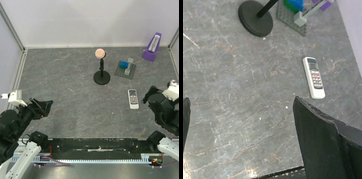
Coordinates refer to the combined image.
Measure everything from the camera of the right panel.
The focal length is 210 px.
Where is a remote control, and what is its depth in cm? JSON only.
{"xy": [313, 76], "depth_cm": 65.1}
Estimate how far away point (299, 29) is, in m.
0.704
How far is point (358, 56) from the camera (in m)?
0.896
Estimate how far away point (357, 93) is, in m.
0.797
